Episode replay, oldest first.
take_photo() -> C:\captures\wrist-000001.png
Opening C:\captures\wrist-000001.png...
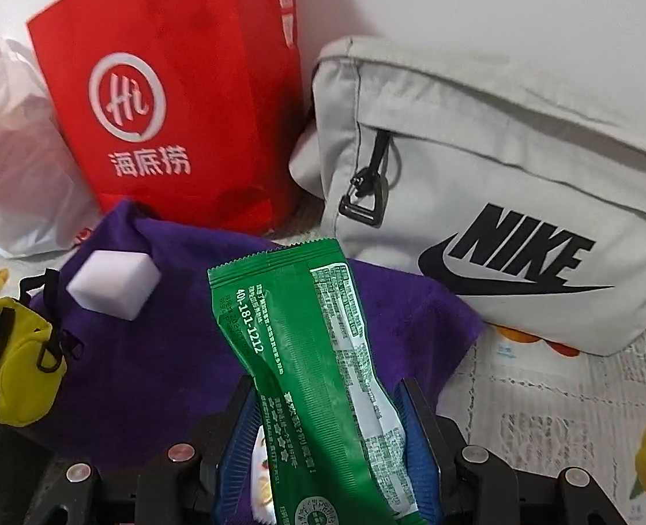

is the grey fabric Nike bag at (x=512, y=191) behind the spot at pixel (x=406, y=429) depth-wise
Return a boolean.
true
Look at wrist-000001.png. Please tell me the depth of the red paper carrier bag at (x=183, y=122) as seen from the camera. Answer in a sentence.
Looking through the camera, the red paper carrier bag at (x=183, y=122) is about 0.252 m away.
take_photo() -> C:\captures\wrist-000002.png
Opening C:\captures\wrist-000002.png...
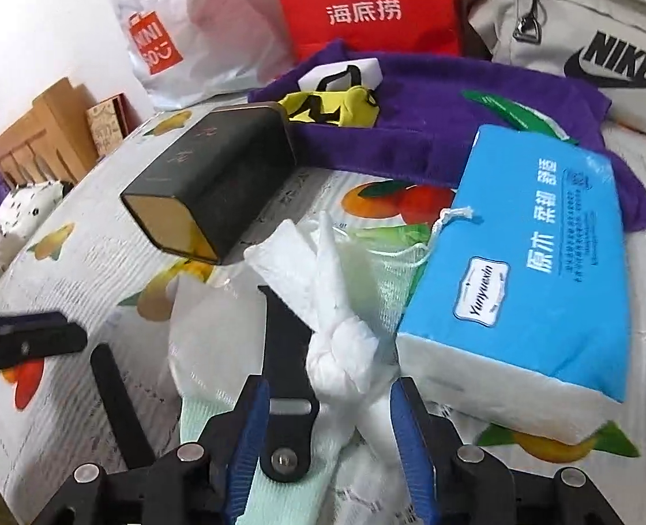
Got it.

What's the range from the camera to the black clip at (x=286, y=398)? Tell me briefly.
The depth of the black clip at (x=286, y=398) is 0.139 m.
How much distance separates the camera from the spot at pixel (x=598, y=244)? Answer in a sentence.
In this image, the depth of the spot at pixel (x=598, y=244) is roughly 0.114 m.
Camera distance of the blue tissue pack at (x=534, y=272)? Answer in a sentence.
The estimated depth of the blue tissue pack at (x=534, y=272) from the camera is 0.113 m.
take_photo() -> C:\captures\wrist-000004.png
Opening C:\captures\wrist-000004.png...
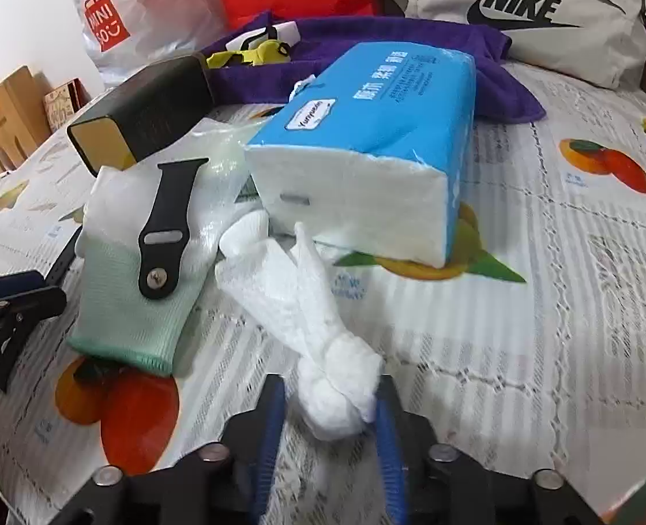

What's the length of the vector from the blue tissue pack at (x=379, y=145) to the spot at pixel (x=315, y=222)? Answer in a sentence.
The distance separating the blue tissue pack at (x=379, y=145) and the spot at pixel (x=315, y=222) is roughly 0.050 m.
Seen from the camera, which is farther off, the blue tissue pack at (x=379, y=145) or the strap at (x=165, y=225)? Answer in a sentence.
Checking the blue tissue pack at (x=379, y=145) against the strap at (x=165, y=225), the farther from the camera turns out to be the strap.
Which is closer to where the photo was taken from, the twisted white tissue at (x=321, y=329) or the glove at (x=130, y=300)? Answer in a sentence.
Of the twisted white tissue at (x=321, y=329) and the glove at (x=130, y=300), the shallower in depth is the twisted white tissue.
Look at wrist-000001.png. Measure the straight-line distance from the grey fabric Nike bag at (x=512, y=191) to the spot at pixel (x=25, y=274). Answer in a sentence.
Taking depth into account, the grey fabric Nike bag at (x=512, y=191) and the spot at pixel (x=25, y=274) are 0.513 m apart.
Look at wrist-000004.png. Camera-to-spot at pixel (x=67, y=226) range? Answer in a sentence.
By my estimate, the spot at pixel (x=67, y=226) is 0.233 m from the camera.
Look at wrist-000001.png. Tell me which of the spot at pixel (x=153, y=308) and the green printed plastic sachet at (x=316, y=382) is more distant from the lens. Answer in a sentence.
Of the spot at pixel (x=153, y=308) and the green printed plastic sachet at (x=316, y=382), the more distant from the viewpoint is the spot at pixel (x=153, y=308).
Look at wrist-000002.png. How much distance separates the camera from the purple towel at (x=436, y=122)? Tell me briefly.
The depth of the purple towel at (x=436, y=122) is 0.302 m.
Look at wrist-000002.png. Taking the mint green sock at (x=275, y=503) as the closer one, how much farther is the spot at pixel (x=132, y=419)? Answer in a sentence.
The depth of the spot at pixel (x=132, y=419) minus the depth of the mint green sock at (x=275, y=503) comes out to 0.049 m.
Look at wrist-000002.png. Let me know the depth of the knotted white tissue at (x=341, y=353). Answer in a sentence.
The distance from the camera to the knotted white tissue at (x=341, y=353) is 0.131 m.
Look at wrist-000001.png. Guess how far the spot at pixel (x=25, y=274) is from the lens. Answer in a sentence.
In camera coordinates, the spot at pixel (x=25, y=274) has a depth of 0.332 m.
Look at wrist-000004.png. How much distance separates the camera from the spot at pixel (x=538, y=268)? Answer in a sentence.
From the lens, the spot at pixel (x=538, y=268) is about 0.146 m away.
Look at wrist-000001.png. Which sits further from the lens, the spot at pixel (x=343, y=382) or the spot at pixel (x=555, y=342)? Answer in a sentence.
Comparing how far the spot at pixel (x=555, y=342) and the spot at pixel (x=343, y=382) are from the camera, the farther is the spot at pixel (x=555, y=342).
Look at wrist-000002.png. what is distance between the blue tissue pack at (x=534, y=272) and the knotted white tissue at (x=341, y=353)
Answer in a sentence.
distance from the blue tissue pack at (x=534, y=272) to the knotted white tissue at (x=341, y=353) is roughly 0.079 m
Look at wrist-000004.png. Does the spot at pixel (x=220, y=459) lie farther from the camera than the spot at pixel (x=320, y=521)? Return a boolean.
false
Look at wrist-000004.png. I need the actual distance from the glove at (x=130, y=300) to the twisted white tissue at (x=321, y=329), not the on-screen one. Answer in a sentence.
In the real scene, the glove at (x=130, y=300) and the twisted white tissue at (x=321, y=329) are separated by 0.098 m, point to point.
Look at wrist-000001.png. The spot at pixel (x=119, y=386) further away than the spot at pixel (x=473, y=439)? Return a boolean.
true
